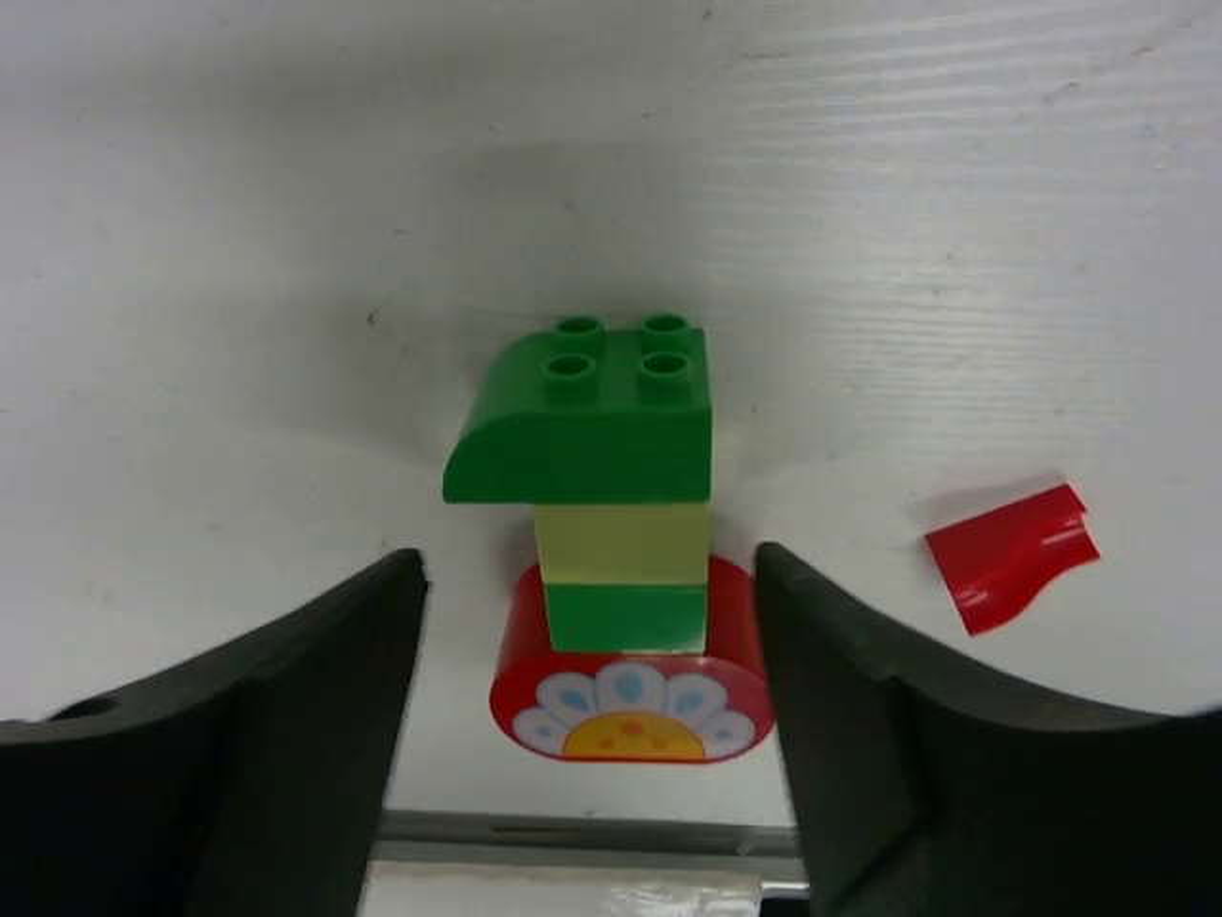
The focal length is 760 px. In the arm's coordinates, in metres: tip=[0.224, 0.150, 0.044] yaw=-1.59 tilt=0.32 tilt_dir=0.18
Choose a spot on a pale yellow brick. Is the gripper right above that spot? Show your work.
Pale yellow brick: at (619, 539)
Spot straight below the gripper: (588, 561)
Offset right in the image ~ 0.007 m
Offset up in the image ~ 0.011 m
Image right, in the arm's axes = (cos(yaw), sin(yaw)) = (cos(-1.59), sin(-1.59)) = (-0.019, -1.000)
Image up, in the arm's axes = (-sin(yaw), cos(yaw)) = (1.000, -0.019)
Move = offset right * image right + offset up * image up = 0.007 * (-0.019, -1.000) + 0.011 * (1.000, -0.019) = (0.011, -0.007) m
Target = tip + move = (0.224, 0.150) + (0.011, -0.007) = (0.235, 0.143) m
Distance to move = sqrt(0.011**2 + (-0.007)**2) = 0.013 m
Lined up (within 0.02 m)? 0.013 < 0.02, so yes
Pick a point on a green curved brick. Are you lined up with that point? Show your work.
Green curved brick: at (594, 413)
Spot straight below the gripper: (588, 561)
Offset right in the image ~ 0.004 m
Offset up in the image ~ 0.040 m
Image right, in the arm's axes = (cos(yaw), sin(yaw)) = (cos(-1.59), sin(-1.59)) = (-0.019, -1.000)
Image up, in the arm's axes = (-sin(yaw), cos(yaw)) = (1.000, -0.019)
Move = offset right * image right + offset up * image up = 0.004 * (-0.019, -1.000) + 0.040 * (1.000, -0.019) = (0.040, -0.005) m
Target = tip + move = (0.224, 0.150) + (0.040, -0.005) = (0.264, 0.145) m
Distance to move = sqrt(0.040**2 + (-0.005)**2) = 0.040 m
Lined up (within 0.02 m)? 0.040 >= 0.02, so no
